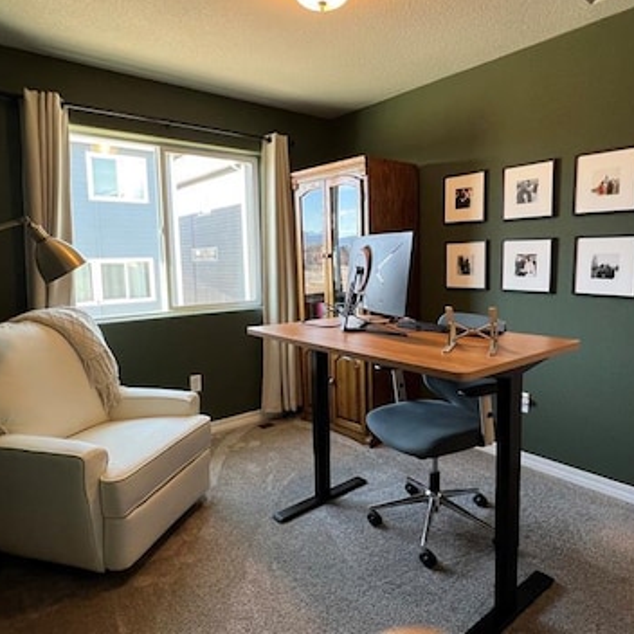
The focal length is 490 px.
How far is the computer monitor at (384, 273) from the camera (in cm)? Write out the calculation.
Endpoints: (383, 232), (383, 315)
True size ≈ 34.0 cm
Apparent size = 315 - 232 = 83 px
Distance from the camera = focal length · true size / apparent size = 490 · 34.0 / 83 = 200.7 cm
